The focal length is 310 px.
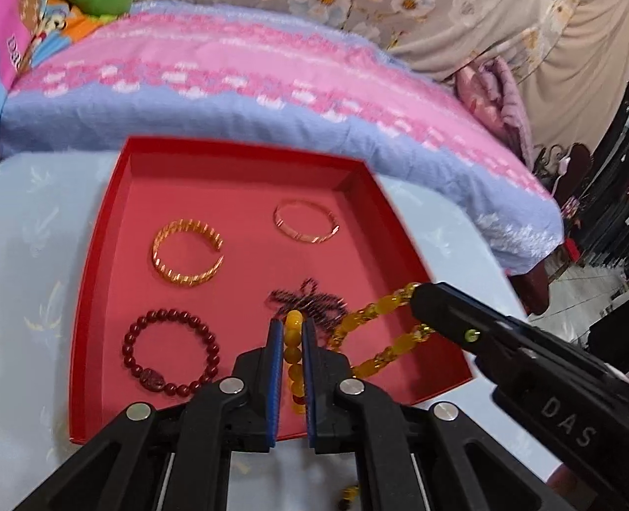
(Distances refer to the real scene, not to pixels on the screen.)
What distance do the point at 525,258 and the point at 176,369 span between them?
2.369ft

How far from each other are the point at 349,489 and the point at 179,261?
203 mm

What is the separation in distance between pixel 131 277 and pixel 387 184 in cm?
32.5

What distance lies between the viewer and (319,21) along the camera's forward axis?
34.05 inches

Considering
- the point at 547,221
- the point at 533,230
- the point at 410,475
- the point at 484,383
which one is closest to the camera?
the point at 410,475

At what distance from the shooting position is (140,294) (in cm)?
18.7

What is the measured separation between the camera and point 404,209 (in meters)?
0.366

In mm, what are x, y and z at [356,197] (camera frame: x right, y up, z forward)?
(45, 61, 321)

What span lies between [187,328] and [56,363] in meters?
0.098

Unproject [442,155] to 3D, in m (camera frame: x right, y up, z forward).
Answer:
(0.224, 0.169, 0.473)

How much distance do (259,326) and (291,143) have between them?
24.7 centimetres

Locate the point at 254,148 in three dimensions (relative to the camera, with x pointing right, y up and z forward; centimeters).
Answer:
(-5.5, 9.9, 26.5)

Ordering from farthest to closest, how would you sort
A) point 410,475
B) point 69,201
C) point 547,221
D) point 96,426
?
point 547,221 → point 69,201 → point 96,426 → point 410,475

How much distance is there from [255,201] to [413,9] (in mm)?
1097

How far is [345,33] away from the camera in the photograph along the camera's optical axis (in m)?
0.851

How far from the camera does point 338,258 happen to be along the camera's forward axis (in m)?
0.275

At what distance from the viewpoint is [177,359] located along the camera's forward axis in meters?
0.171

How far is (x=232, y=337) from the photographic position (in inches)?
7.67

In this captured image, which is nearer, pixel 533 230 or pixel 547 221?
pixel 533 230

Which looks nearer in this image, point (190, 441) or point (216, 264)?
point (190, 441)

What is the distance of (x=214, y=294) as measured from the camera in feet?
0.689

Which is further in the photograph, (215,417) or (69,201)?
(69,201)

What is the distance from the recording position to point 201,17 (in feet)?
2.026
